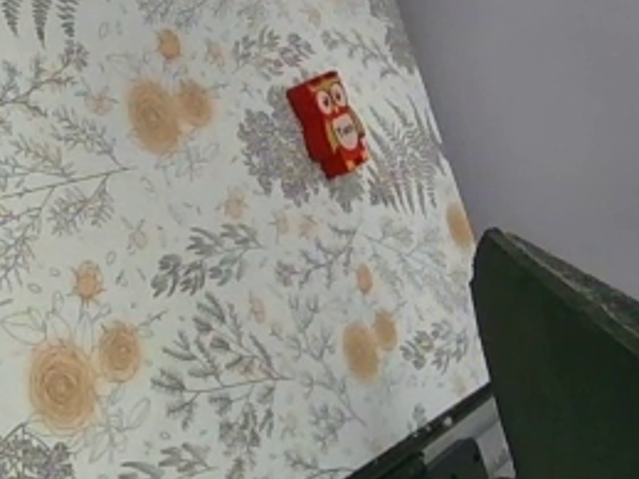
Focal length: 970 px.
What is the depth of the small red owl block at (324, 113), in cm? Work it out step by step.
Real size ≈ 6.7 cm
Opposite edges: (312, 81), (347, 171)
Apparent size = sqrt((347 - 312)^2 + (171 - 81)^2) = 97 px
Distance from the camera = focal length * real size / apparent size = 970 * 6.7 / 97 = 67.0 cm
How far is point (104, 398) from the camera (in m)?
0.464
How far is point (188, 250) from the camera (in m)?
0.545
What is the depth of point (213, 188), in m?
0.579
